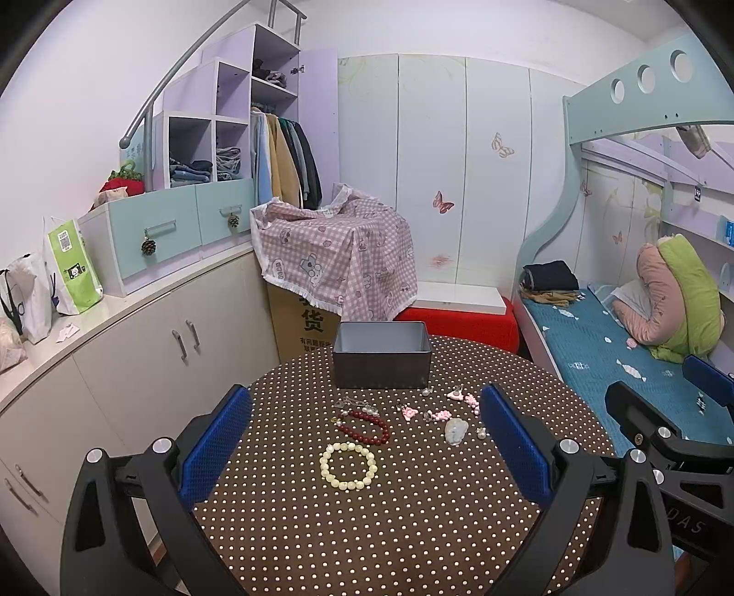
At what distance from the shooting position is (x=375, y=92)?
1339 millimetres

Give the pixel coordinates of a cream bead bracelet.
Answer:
(348, 465)

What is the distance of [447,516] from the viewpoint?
22.6cm

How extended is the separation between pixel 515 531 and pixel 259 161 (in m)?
1.46

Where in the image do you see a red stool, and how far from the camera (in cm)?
[459, 321], 144.7 cm

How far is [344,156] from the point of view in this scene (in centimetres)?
155.0

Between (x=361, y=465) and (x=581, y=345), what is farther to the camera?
(x=581, y=345)

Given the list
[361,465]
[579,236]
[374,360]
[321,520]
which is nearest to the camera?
[321,520]

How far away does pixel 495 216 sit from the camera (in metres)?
1.50

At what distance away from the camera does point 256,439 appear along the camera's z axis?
1.066ft

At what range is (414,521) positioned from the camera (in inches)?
8.84

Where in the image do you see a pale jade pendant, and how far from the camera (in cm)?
(457,432), 32.5 cm

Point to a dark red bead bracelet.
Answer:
(364,428)

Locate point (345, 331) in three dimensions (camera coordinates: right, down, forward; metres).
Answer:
(-0.039, 0.041, 0.485)

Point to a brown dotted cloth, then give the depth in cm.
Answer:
[367, 527], 22.3 cm

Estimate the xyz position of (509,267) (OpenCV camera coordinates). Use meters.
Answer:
(0.874, -0.253, 1.597)

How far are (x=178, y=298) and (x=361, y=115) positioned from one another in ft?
4.67

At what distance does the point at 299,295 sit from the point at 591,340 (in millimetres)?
1320

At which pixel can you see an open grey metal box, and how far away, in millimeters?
[381, 360], 399 millimeters

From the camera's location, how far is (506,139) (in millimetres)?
1283

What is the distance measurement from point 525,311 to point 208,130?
1.73 m

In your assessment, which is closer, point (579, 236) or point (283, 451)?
point (283, 451)

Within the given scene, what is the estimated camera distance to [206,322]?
0.88 meters
